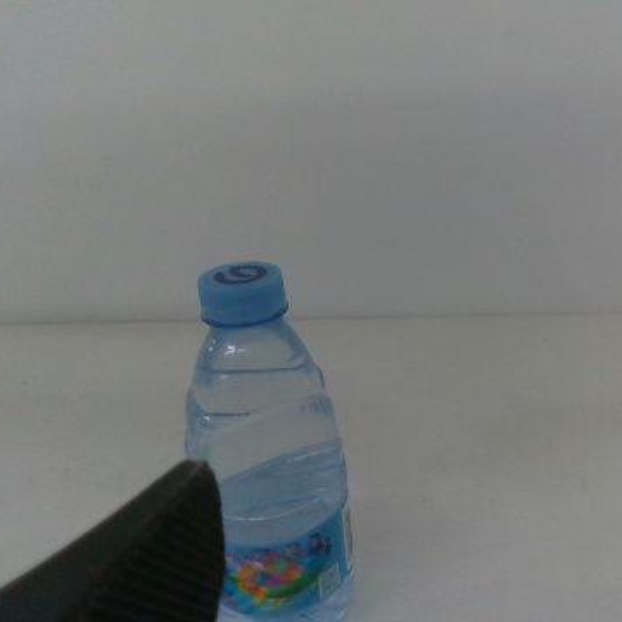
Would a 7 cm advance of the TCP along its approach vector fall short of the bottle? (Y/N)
Y.
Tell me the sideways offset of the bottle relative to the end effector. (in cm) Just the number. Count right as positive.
-6.7
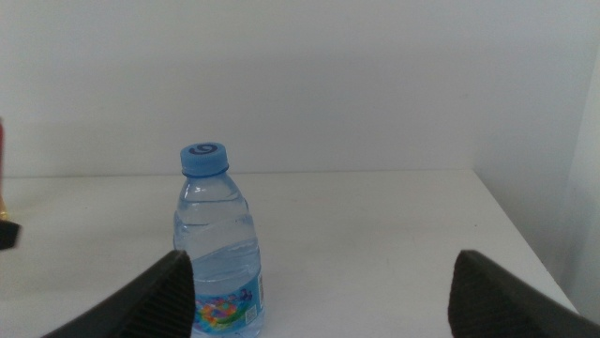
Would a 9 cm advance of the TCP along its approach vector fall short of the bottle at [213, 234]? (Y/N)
Y.
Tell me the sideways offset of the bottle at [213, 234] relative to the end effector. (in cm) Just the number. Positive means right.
-6.9
